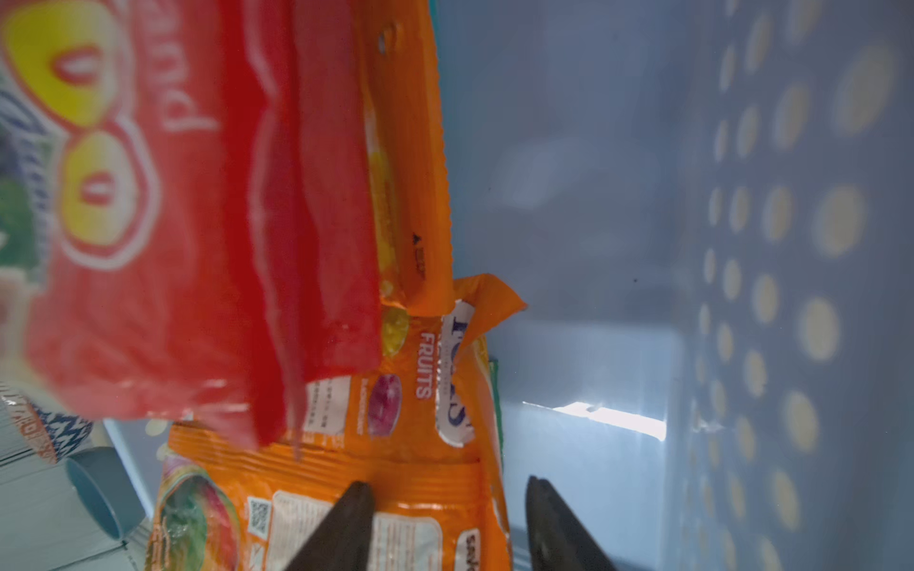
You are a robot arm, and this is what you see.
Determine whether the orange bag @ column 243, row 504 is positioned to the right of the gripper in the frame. nope
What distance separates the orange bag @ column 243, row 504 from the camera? Roughly 11.2 centimetres.
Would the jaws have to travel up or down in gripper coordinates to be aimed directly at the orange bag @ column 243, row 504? Down.
